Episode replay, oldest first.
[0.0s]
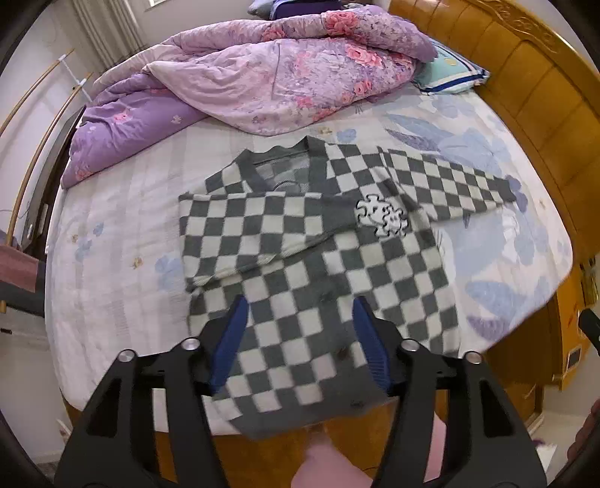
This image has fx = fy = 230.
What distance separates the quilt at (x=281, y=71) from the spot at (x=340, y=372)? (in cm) 81.8 centimetres.
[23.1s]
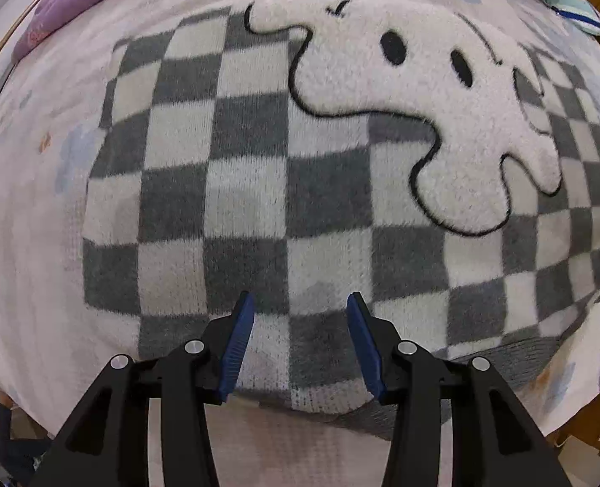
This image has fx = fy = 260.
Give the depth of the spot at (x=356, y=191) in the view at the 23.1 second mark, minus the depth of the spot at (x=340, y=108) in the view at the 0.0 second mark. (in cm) -50.0 centimetres.
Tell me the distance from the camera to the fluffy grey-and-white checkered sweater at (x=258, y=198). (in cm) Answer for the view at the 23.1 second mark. 14.6 centimetres.
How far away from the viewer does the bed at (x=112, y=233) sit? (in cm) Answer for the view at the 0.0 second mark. 53.4 centimetres.
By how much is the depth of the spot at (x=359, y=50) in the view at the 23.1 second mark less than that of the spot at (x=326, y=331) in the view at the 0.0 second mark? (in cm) 27.1 centimetres.
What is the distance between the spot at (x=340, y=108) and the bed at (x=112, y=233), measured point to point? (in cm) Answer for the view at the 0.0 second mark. 82.1 centimetres.
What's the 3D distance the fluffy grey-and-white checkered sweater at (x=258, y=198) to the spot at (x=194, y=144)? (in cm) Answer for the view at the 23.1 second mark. 5.9 centimetres.
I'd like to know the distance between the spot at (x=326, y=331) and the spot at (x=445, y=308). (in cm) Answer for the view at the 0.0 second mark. 26.6 centimetres.
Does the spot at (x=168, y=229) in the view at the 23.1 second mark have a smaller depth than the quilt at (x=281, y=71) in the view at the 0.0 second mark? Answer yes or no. Yes.
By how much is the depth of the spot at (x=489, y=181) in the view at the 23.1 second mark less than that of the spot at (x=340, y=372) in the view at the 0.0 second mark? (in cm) 24.7 centimetres.
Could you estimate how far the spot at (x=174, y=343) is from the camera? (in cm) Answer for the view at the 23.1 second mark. 14.3 centimetres.
